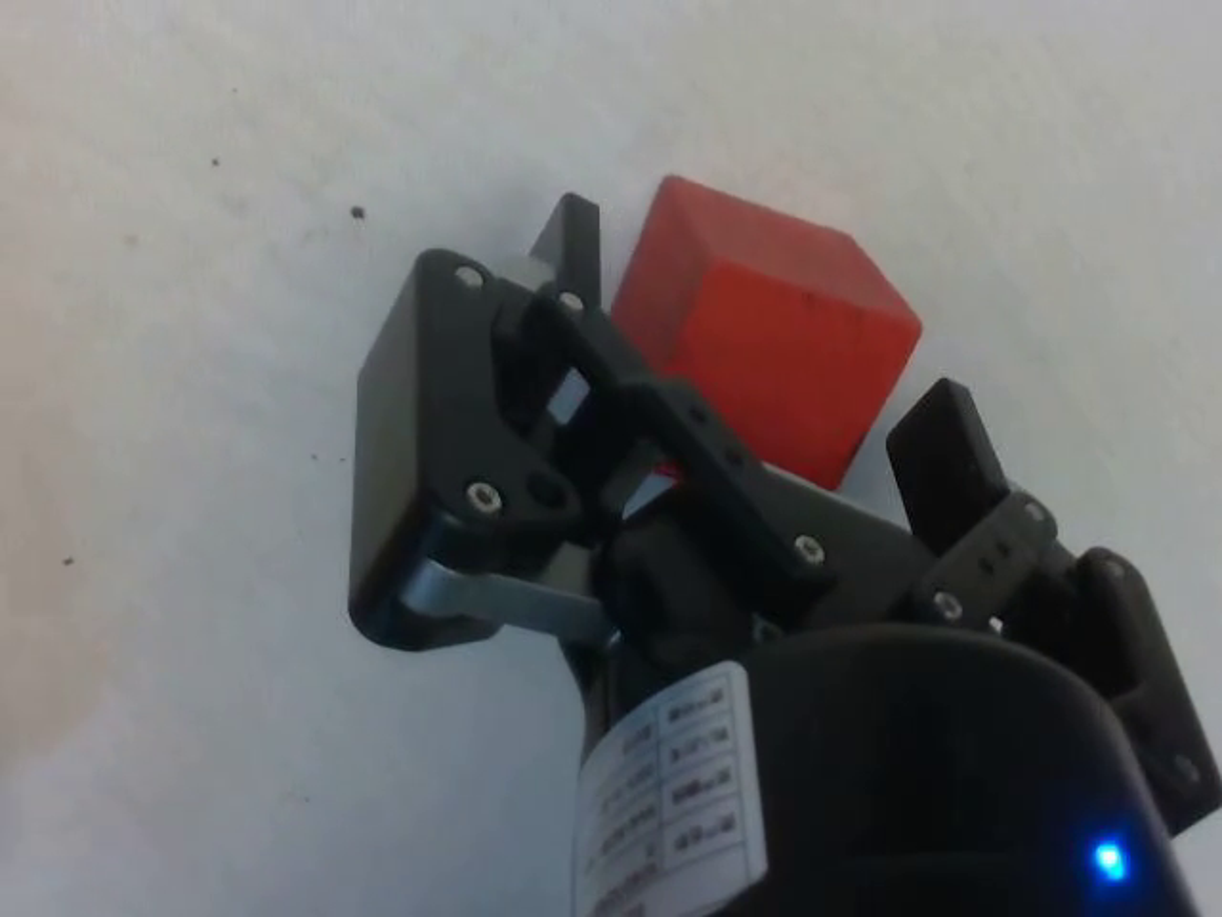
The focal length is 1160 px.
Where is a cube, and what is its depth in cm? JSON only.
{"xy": [764, 344], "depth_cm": 22.6}
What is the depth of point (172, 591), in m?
0.299
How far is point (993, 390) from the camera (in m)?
0.307
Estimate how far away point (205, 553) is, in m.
0.294
